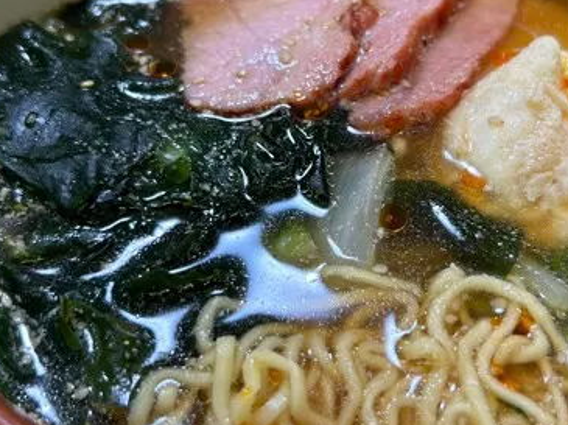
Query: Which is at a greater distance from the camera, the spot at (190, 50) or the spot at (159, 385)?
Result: spot at (190, 50)
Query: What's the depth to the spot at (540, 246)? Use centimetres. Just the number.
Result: 27.8
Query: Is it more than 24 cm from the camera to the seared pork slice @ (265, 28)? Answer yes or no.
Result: Yes.
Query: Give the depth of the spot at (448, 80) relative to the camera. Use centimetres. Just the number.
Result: 30.5
